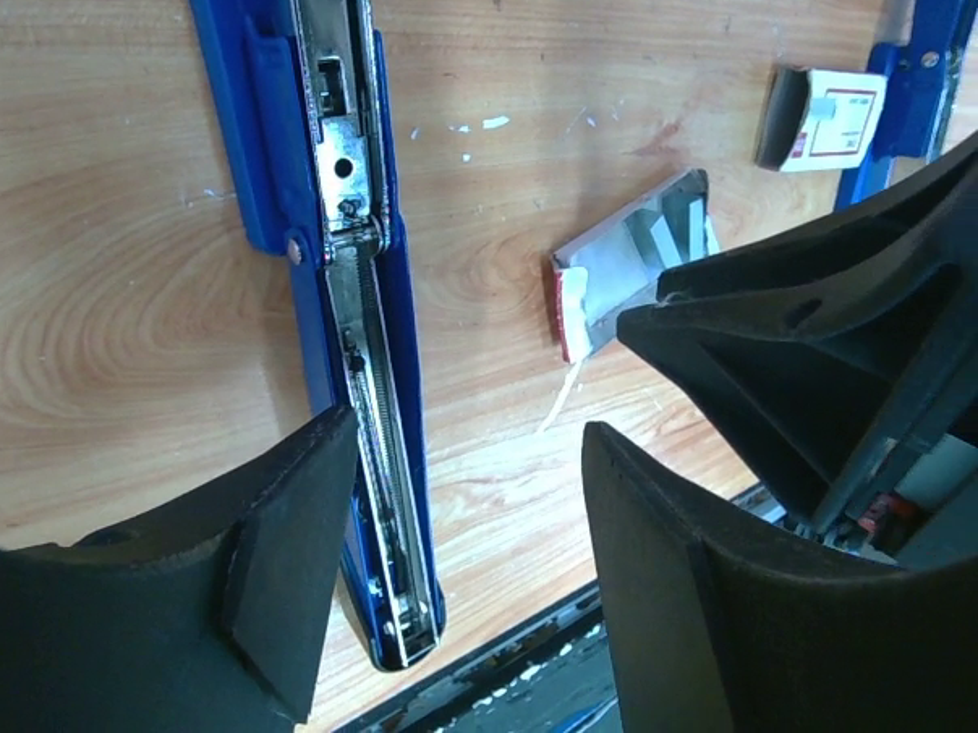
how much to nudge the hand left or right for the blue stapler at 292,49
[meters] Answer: left 0.03 m
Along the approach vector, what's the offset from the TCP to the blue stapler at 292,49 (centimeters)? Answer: 3 cm
